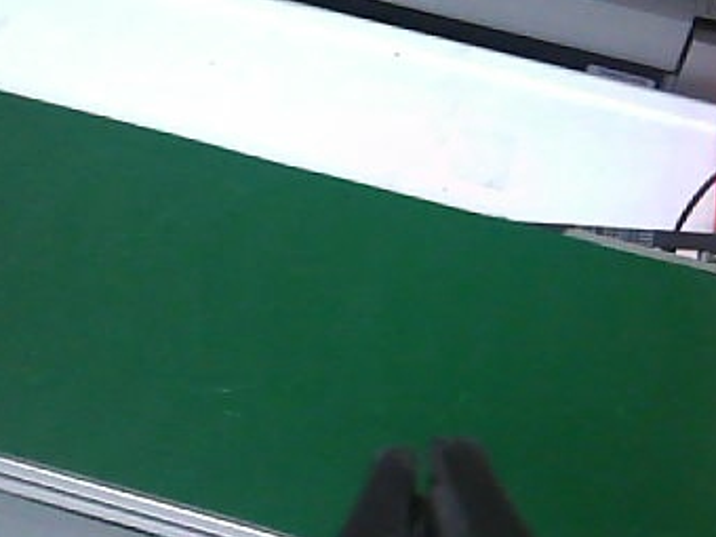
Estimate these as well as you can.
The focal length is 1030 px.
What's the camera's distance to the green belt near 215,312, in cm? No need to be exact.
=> 36 cm
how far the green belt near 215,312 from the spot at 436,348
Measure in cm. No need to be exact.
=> 8 cm
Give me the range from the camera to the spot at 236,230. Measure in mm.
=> 382 mm
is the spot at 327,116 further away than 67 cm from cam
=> no
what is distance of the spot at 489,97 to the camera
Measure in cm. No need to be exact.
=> 55 cm
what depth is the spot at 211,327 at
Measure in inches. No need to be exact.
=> 14 in
